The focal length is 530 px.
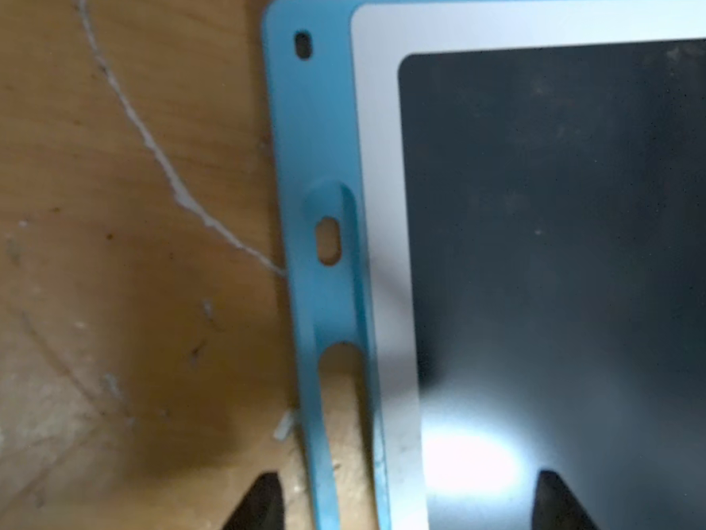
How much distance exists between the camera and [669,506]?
0.15 metres

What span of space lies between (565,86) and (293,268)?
6.9 cm

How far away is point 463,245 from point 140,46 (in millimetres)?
72

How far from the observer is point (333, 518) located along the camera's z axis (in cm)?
12.4

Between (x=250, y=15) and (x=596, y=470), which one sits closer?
(x=250, y=15)

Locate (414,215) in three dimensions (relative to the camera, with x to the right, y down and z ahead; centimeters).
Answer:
(1.3, -1.0, 11.0)

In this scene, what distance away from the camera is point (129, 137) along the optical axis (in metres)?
0.10

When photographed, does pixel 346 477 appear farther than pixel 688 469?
No

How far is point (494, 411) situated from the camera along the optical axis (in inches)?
4.97

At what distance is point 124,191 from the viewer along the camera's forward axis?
0.320ft

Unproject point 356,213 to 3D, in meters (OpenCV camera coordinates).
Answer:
(0.001, -0.010, 0.107)

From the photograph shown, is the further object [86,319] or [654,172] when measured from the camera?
[654,172]

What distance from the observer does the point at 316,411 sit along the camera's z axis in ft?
0.38

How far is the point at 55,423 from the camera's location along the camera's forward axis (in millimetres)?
105

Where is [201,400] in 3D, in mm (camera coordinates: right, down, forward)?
(-29, 24, 111)

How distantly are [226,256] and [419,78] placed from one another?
50 millimetres

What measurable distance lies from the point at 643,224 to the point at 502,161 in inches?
1.66

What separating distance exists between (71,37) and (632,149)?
0.12 meters

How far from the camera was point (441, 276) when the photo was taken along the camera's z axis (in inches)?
4.52

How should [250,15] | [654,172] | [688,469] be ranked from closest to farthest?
[250,15] → [654,172] → [688,469]

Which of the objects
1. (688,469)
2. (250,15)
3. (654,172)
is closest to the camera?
(250,15)

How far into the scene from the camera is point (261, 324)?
0.362ft
